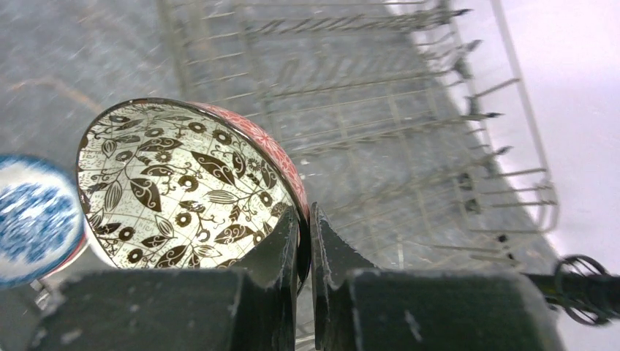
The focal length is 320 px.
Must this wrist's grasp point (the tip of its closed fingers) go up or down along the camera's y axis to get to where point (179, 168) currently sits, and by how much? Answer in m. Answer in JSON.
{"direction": "up", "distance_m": 0.021}

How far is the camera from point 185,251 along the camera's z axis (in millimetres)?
187

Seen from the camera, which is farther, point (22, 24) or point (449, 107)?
point (449, 107)

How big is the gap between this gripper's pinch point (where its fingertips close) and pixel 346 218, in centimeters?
37.2

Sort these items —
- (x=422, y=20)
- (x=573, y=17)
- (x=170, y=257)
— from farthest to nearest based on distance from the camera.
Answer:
(x=422, y=20) → (x=573, y=17) → (x=170, y=257)

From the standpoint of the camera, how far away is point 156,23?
0.450m

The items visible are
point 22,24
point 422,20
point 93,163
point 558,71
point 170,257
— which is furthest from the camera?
point 422,20

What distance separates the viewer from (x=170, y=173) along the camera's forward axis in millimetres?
178

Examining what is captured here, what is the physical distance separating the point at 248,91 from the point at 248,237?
0.346 metres

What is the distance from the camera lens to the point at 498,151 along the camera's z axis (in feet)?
2.241

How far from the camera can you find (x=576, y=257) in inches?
18.26

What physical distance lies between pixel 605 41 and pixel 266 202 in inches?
22.45

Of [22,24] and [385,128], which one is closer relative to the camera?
[22,24]

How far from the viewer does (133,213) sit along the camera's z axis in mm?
173

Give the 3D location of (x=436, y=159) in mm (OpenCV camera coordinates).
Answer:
(245, -34, 606)

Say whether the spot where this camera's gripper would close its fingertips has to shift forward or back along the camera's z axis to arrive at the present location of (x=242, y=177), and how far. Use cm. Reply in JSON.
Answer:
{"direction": "forward", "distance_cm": 2.9}

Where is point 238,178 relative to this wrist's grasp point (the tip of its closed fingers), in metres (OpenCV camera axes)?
(-0.038, -0.016, 0.030)

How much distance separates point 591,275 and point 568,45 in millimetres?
345

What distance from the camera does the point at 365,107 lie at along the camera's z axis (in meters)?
0.563

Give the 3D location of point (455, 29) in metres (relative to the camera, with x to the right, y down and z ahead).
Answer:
(0.271, -0.270, 0.577)

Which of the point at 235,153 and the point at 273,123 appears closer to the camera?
the point at 235,153

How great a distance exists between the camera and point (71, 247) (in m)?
0.295

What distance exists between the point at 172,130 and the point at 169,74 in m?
0.340

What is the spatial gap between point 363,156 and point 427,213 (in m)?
0.164

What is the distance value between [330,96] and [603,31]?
1.314 feet

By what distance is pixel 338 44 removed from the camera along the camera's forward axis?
0.562 meters

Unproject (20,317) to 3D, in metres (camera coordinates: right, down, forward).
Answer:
(-0.314, 0.154, 0.342)
